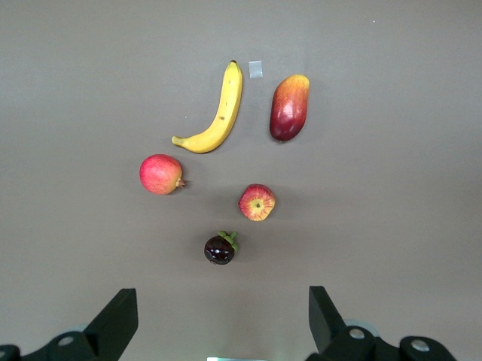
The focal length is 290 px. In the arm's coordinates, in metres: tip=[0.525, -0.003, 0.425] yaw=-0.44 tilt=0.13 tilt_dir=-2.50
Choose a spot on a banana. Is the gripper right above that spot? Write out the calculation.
Banana: at (205, 142)
Spot straight below the gripper: (251, 171)
Error right in the picture ~ -0.084 m
Error up in the picture ~ 0.062 m
Picture right, in the arm's axes = (cos(yaw), sin(yaw)) = (cos(-0.44), sin(-0.44)) = (0.905, -0.426)
Picture up, in the arm's axes = (-sin(yaw), cos(yaw)) = (0.426, 0.905)
Move = error right * picture right + error up * picture up = -0.084 * (0.905, -0.426) + 0.062 * (0.426, 0.905) = (-0.050, 0.092) m
Target = tip + move = (0.525, -0.003) + (-0.050, 0.092) = (0.475, 0.089) m
Length of the move = sqrt((-0.050)**2 + 0.092**2) = 0.105 m
Lined up (within 0.02 m)? 0.105 >= 0.02, so no
